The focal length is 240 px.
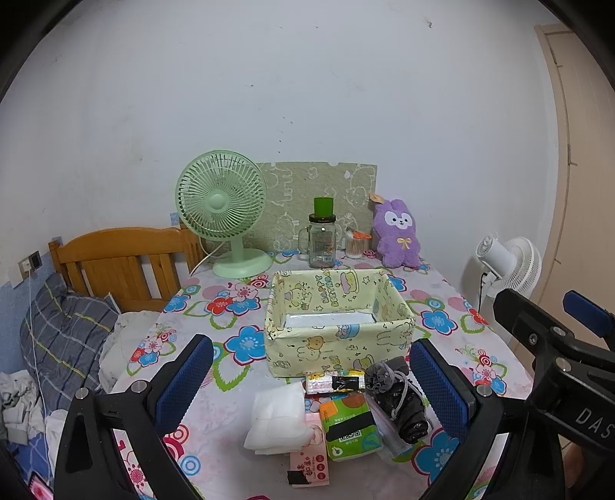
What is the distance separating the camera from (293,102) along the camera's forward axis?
0.576 metres

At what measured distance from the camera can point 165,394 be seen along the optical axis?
62 millimetres

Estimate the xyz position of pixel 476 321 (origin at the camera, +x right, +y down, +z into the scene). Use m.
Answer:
(0.357, 0.113, 0.409)

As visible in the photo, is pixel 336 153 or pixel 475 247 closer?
pixel 336 153

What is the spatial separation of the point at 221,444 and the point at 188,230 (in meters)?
0.636

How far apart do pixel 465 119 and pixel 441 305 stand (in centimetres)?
69.2

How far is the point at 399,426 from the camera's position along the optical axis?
0.682 ft

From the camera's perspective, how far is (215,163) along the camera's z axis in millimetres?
442

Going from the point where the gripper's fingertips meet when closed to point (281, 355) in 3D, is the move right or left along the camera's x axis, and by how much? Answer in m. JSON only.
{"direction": "left", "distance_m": 0.037}

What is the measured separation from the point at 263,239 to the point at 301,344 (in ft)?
1.749

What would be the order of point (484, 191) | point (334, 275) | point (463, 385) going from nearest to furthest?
point (463, 385) → point (334, 275) → point (484, 191)

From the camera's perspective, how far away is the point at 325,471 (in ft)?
0.586

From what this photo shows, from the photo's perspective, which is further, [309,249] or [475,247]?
[475,247]

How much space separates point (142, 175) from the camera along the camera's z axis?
2.033 feet

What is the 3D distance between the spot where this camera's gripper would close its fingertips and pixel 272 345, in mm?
167

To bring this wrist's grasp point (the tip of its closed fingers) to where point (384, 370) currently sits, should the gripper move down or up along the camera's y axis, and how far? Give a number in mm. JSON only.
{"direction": "down", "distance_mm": 91}

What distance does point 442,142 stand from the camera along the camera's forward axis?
2.094 ft

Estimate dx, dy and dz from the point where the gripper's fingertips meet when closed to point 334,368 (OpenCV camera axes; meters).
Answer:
(0.035, 0.103, 0.177)

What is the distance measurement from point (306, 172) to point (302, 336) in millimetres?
551

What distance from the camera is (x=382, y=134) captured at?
2.071 ft

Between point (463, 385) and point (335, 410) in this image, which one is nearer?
point (463, 385)

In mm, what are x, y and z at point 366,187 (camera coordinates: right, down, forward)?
(177, -258, 705)

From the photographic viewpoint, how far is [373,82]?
0.550 metres

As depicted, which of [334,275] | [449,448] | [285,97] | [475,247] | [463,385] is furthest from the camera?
[475,247]

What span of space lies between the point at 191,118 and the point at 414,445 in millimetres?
919

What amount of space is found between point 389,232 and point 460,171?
16.13 inches

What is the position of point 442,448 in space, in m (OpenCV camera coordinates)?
(0.161, 0.218, 0.191)
